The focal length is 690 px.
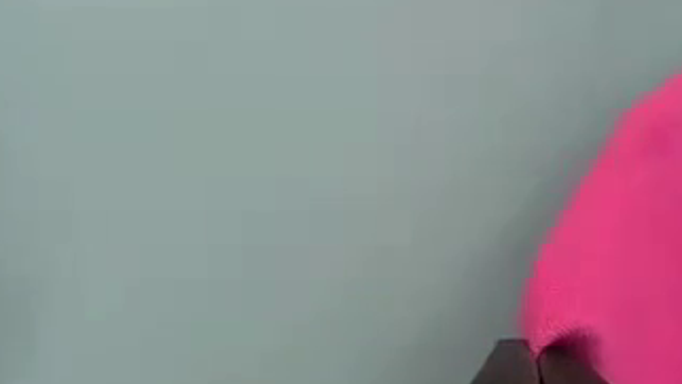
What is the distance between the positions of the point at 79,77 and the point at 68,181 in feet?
0.151

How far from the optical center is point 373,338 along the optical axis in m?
0.229

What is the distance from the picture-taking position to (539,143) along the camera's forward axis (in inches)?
10.27

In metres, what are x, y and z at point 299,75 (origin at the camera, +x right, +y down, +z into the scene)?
(-0.015, -0.046, 0.283)

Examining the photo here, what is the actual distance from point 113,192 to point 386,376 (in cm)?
12.1

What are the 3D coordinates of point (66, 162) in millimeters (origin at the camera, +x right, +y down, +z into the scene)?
(-99, -10, 273)

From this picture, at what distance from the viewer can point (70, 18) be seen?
0.305 meters

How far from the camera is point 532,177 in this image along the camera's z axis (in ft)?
0.834

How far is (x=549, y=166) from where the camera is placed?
0.839 feet

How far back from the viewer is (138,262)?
0.824ft

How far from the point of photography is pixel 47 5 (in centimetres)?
30.9

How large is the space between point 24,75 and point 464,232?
182 millimetres

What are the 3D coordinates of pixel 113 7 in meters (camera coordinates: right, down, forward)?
(-0.091, -0.075, 0.307)

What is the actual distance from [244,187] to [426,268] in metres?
0.074

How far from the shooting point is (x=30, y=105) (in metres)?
0.286

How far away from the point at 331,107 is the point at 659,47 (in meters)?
0.140

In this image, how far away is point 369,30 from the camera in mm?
293

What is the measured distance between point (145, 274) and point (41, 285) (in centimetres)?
3.5
